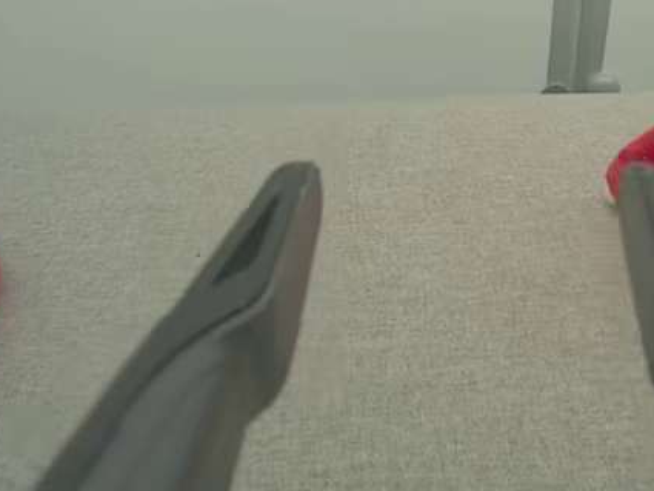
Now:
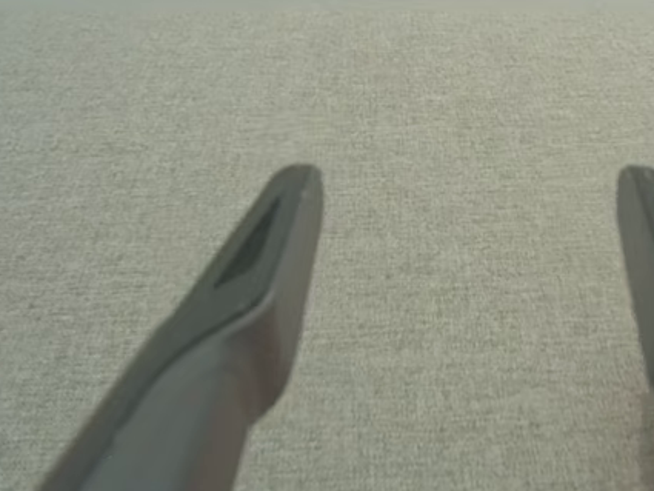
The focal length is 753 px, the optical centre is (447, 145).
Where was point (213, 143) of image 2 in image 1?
[232, 203]
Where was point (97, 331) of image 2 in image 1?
[149, 330]
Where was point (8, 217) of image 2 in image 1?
[75, 256]
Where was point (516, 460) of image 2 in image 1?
[459, 406]
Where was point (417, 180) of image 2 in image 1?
[391, 226]
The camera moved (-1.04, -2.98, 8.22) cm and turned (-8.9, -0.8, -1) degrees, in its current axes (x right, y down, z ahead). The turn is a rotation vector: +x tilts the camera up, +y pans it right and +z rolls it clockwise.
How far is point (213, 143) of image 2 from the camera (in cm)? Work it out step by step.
In image 1: (232, 203)
Lens distortion: small
Without the rotation = (232, 203) rotated by (8.9, 0.8, 1) degrees = (243, 82)
Shift in y = 82 - 143 = -61 px
Pixels from centre = 82 - 145 = -63 px
Depth = (focal length × move down - pixels from centre × move ahead) / shift = (753 × (-2.98) - (-63) × 8.22) / (-61) = (-2243.94 - (-517.86)) / (-61) = -1726.08 / (-61) = 28.3 cm
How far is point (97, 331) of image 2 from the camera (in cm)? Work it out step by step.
In image 1: (149, 330)
Lens distortion: small
Without the rotation = (149, 330) rotated by (8.9, 0.8, 1) degrees = (166, 204)
Shift in y = 204 - 331 = -127 px
Pixels from centre = 204 - 145 = 59 px
Depth = (focal length × move down - pixels from centre × move ahead) / shift = (753 × (-2.98) - 59 × 8.22) / (-127) = (-2243.94 - 484.98) / (-127) = -2728.92 / (-127) = 21.5 cm
